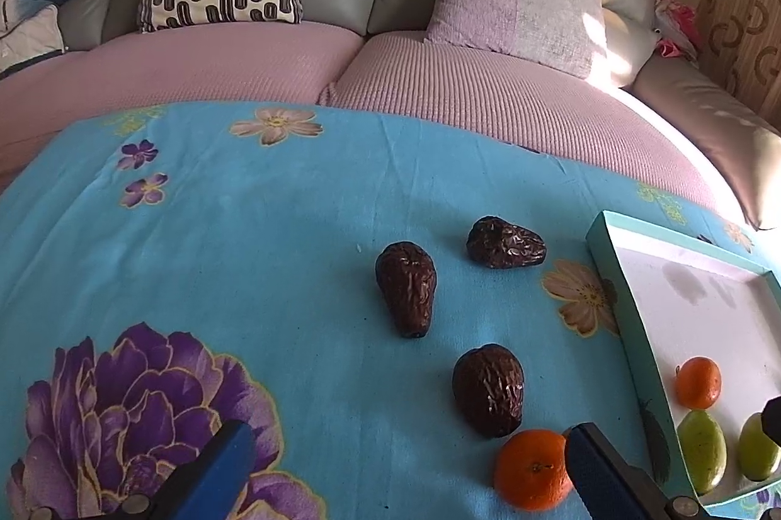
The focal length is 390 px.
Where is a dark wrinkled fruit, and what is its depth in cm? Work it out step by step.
Pixel: (486, 374)
Opposite edges: (488, 344), (488, 437)
Span in the image = 437 - 344 = 93 px
Actual span ~ 4.5 cm
Distance from the camera = focal length * actual span / span in the image = 390 * 4.5 / 93 = 18.9 cm
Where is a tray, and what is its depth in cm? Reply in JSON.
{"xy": [689, 297], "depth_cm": 28.0}
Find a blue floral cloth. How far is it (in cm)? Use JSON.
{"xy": [171, 277], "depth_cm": 20.2}
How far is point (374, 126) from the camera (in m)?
0.34
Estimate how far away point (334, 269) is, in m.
0.23
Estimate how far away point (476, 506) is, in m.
0.16
